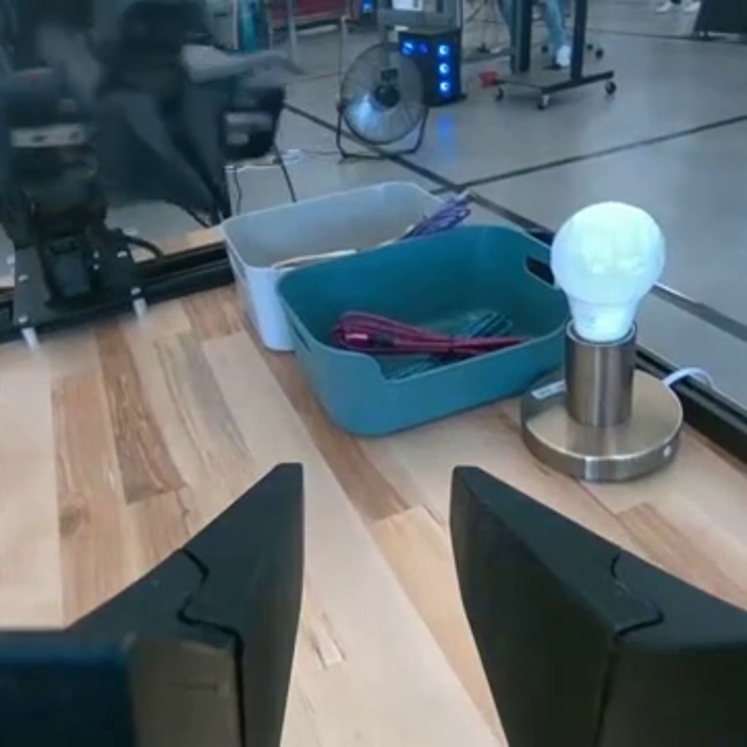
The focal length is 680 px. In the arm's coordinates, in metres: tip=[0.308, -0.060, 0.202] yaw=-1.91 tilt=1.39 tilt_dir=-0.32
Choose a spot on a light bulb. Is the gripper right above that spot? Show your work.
Light bulb: at (611, 237)
Going straight down, the gripper lands: below the picture
Gap right in the picture ≈ 0.138 m
Gap up in the picture ≈ 0.255 m
Picture right, in the arm's axes = (cos(yaw), sin(yaw)) = (cos(-1.91), sin(-1.91)) = (-0.333, -0.943)
Picture up, in the arm's axes = (-sin(yaw), cos(yaw)) = (0.943, -0.333)
Move = gap right * picture right + gap up * picture up = 0.138 * (-0.333, -0.943) + 0.255 * (0.943, -0.333) = (0.195, -0.215) m
Target = tip + move = (0.308, -0.060) + (0.195, -0.215) = (0.503, -0.275) m
Distance to move = sqrt(0.195^2 + (-0.215)^2) = 0.290 m
Lined up (within 0.02 m)? 0.290 >= 0.02, so no
